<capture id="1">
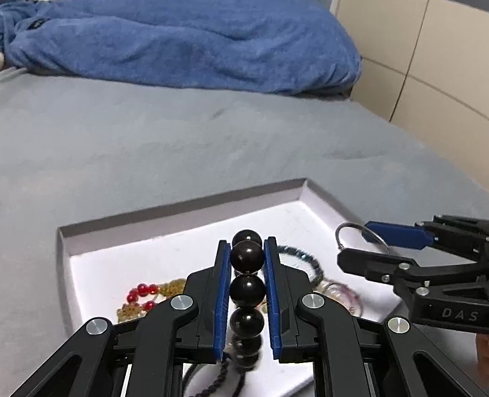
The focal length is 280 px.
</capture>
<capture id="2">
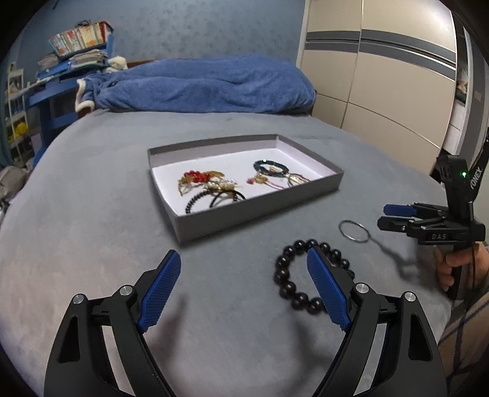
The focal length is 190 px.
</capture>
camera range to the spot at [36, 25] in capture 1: 584 mm
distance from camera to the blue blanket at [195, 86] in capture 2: 828 mm
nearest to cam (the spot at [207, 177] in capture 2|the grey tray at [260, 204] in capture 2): The grey tray at [260, 204] in capture 2
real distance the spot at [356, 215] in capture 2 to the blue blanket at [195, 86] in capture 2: 950 mm
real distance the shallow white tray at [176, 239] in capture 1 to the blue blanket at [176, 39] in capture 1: 741 mm
